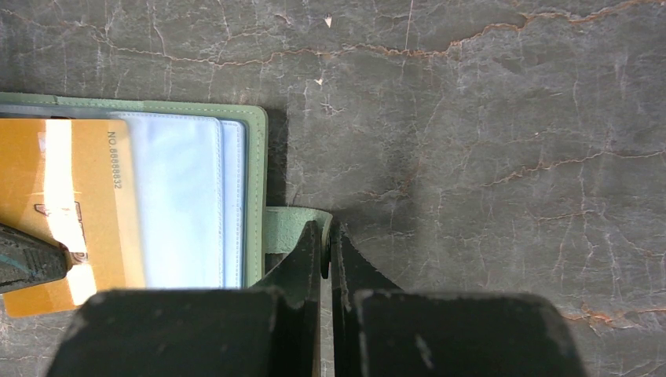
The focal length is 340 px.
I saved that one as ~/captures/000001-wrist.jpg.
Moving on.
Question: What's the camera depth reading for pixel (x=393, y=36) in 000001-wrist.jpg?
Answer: 137 mm

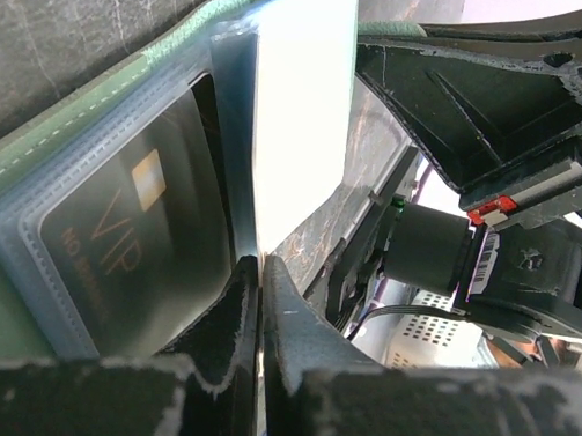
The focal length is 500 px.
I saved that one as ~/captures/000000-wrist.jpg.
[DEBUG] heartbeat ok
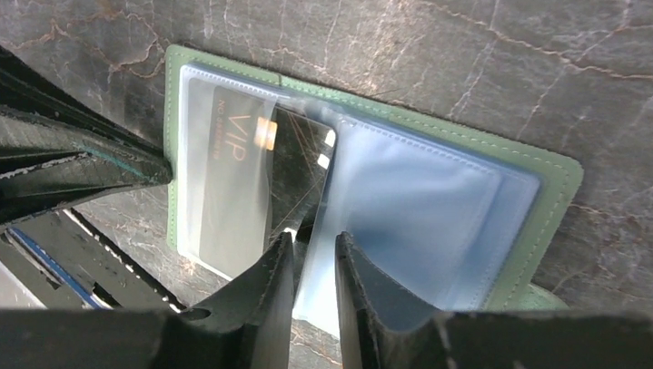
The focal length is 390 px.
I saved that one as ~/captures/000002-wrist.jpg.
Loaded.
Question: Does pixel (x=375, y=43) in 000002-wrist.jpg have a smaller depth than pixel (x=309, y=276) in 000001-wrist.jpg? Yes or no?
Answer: no

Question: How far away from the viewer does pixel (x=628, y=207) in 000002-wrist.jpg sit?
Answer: 109 mm

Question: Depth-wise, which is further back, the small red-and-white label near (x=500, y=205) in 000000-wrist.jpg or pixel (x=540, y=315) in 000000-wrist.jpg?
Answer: pixel (x=540, y=315) in 000000-wrist.jpg

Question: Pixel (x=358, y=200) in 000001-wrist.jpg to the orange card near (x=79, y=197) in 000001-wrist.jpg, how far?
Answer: 120 mm

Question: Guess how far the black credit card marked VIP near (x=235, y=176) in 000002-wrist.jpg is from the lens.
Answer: 165 mm

